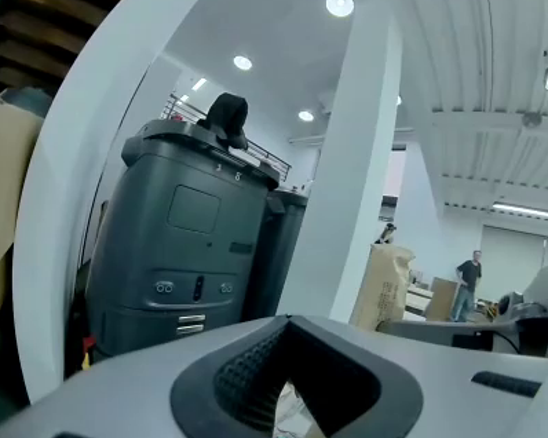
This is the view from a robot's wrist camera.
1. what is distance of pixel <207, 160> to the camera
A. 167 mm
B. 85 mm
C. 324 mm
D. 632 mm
D
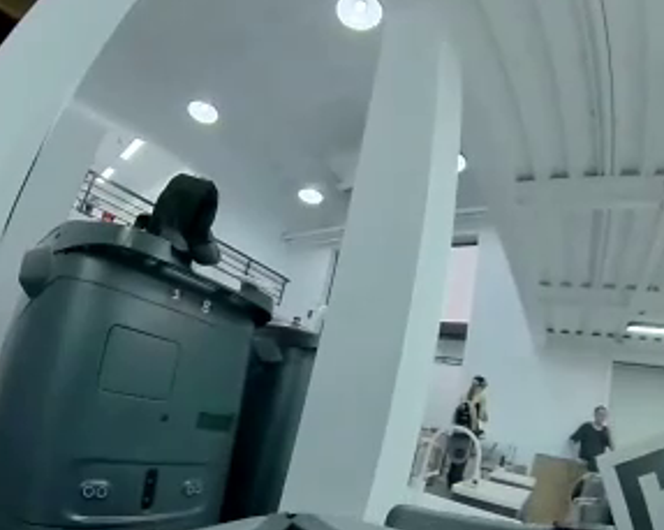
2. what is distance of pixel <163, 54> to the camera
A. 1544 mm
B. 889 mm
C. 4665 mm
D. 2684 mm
C
